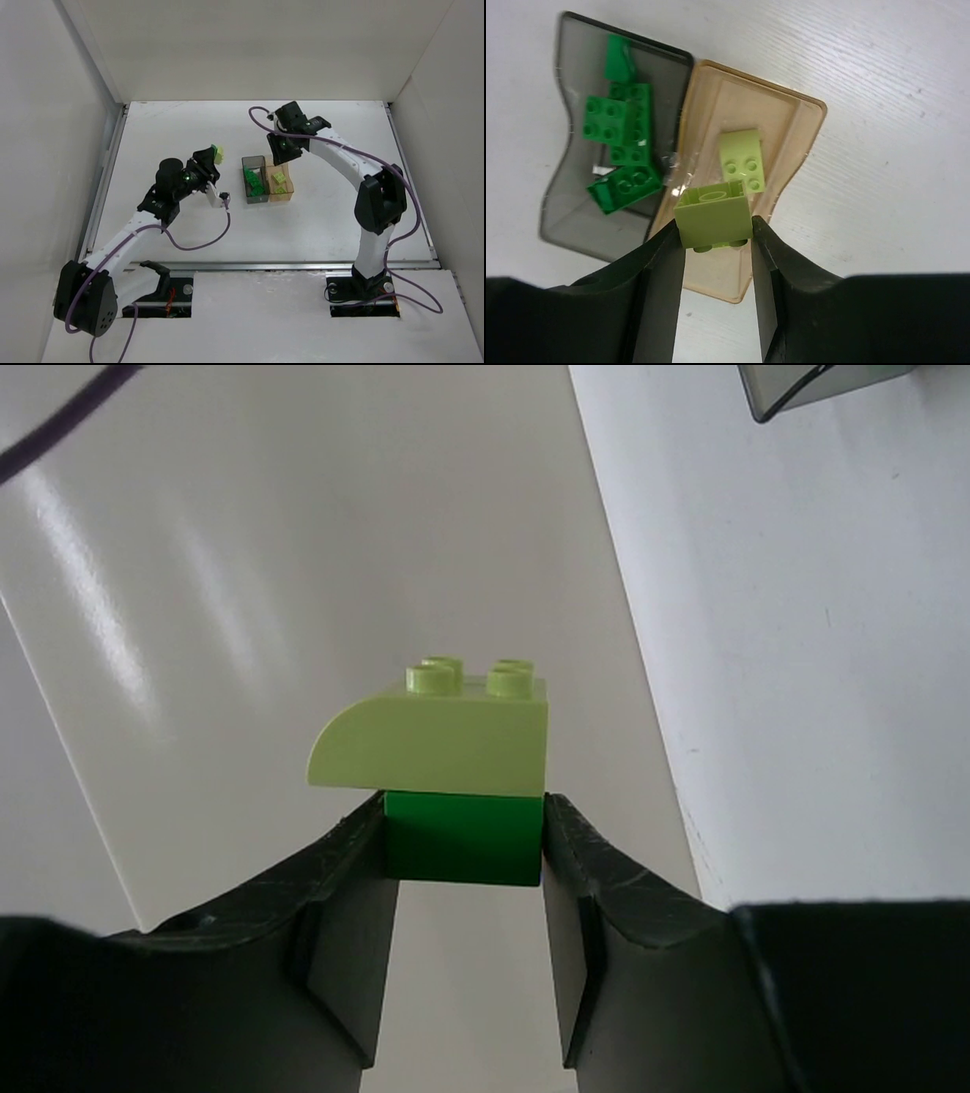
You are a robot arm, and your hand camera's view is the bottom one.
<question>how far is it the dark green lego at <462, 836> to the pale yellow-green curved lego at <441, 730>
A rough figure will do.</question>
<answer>2 centimeters</answer>
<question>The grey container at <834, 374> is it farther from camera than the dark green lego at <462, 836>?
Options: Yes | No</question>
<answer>Yes</answer>
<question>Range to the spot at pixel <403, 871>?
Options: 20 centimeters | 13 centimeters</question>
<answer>13 centimeters</answer>
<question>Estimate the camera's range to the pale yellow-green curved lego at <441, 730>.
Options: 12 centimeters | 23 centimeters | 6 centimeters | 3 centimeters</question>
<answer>12 centimeters</answer>
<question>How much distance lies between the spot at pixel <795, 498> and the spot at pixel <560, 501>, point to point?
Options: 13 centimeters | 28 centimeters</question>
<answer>28 centimeters</answer>
